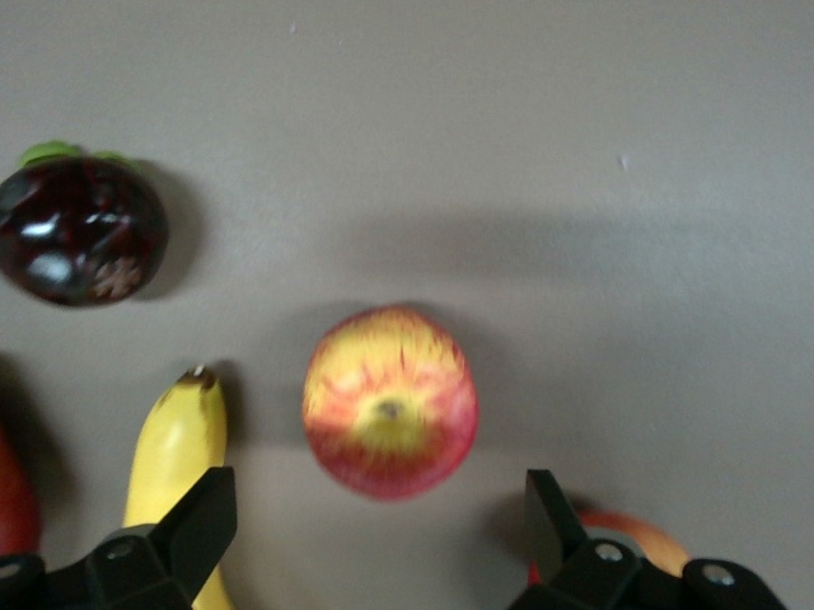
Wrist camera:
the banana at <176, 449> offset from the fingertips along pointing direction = 4.0cm
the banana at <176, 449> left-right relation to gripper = Left
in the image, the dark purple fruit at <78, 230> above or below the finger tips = Above
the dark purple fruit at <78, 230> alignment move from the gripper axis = 11.0cm to the left; 9.0cm up
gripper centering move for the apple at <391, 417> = 0.3cm to the right; 2.2cm up
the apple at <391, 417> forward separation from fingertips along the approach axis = 1.7cm
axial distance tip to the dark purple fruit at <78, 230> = 2.0cm
